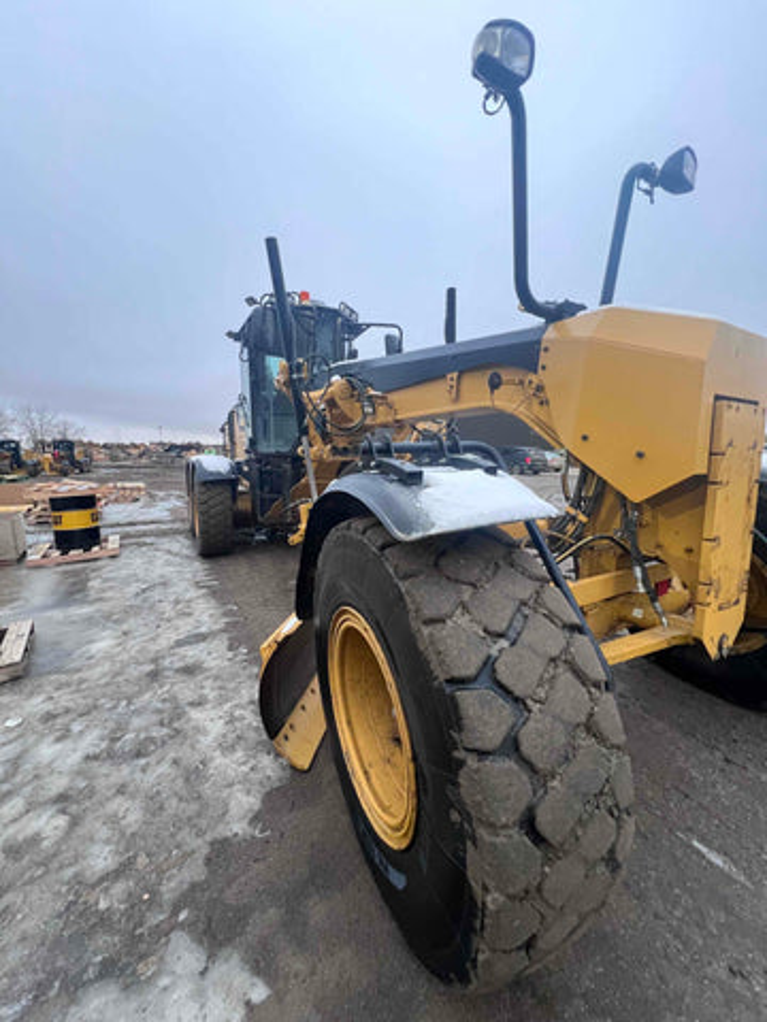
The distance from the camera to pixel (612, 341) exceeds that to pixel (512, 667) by 2 ft.
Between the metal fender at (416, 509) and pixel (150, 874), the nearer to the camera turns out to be the metal fender at (416, 509).
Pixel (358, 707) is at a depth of 6 ft.
